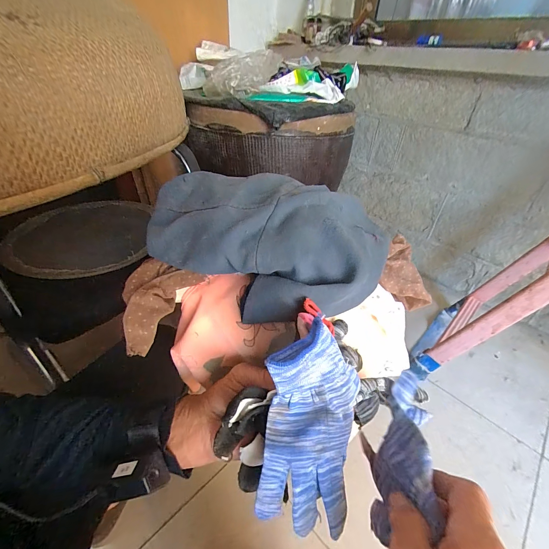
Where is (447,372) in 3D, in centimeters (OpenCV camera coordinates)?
(63.0, 35.8, 103.0)

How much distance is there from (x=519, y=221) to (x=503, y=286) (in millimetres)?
288

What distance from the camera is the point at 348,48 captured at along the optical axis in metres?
1.347

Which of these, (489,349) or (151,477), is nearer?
(151,477)

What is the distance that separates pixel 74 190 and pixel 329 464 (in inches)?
25.06

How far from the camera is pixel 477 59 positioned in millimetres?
1027

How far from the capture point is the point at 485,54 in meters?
1.011

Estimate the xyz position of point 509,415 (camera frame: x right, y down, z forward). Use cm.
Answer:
(76.0, 45.7, 91.6)

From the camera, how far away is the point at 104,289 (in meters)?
0.690

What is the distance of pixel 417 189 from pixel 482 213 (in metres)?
0.306

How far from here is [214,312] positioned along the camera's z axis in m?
0.342

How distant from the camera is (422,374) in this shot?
0.985 metres

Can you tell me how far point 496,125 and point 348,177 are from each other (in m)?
0.685

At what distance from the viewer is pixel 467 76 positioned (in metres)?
1.077

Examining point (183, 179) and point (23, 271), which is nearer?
point (183, 179)

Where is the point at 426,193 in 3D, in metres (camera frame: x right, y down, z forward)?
(0.738, -0.395, 1.377)

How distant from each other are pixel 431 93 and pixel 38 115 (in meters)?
1.384

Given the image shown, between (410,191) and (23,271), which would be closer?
(23,271)

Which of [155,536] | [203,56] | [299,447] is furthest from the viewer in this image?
[203,56]

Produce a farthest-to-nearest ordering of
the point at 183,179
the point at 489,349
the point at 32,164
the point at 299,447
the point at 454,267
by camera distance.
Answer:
the point at 454,267
the point at 489,349
the point at 32,164
the point at 183,179
the point at 299,447

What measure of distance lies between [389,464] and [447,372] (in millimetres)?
938

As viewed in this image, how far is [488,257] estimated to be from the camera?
1267 mm

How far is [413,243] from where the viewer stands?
1.506 metres
